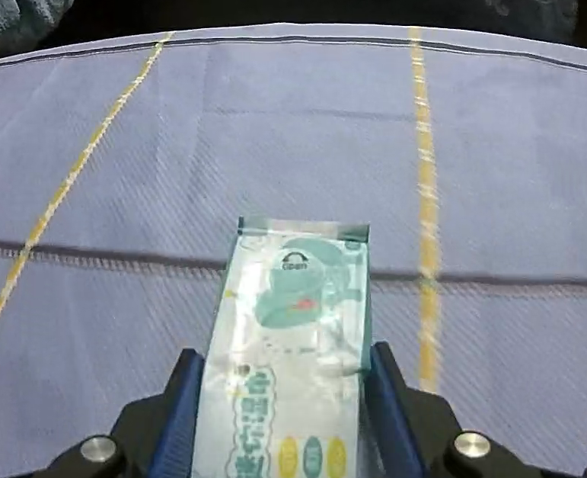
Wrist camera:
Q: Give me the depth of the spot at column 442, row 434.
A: About 7.7 cm.
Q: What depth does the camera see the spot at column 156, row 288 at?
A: About 16.0 cm.
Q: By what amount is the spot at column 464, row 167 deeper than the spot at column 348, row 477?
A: About 9.8 cm.
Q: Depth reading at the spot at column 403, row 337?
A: About 14.3 cm.
